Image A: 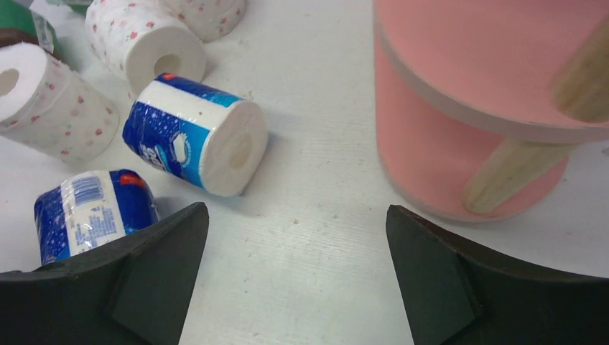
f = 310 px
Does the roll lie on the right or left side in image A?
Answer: left
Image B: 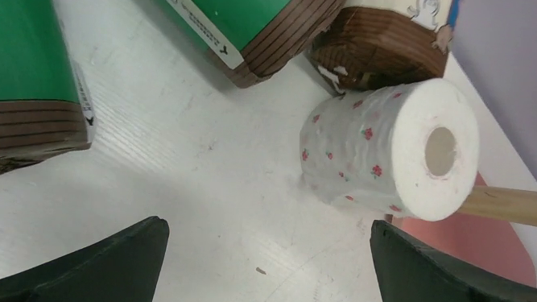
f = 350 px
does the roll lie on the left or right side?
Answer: right
